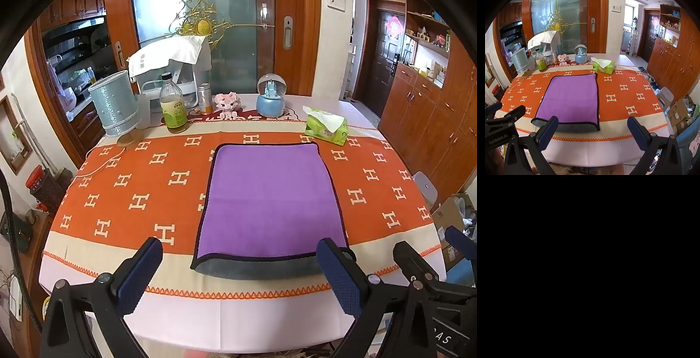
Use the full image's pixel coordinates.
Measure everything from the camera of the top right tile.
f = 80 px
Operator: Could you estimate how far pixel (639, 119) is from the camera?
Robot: 310mm
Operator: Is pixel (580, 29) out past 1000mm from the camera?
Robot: No
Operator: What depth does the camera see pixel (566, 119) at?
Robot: 314mm
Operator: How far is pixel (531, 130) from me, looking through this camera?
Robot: 263mm
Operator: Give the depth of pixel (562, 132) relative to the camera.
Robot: 281mm
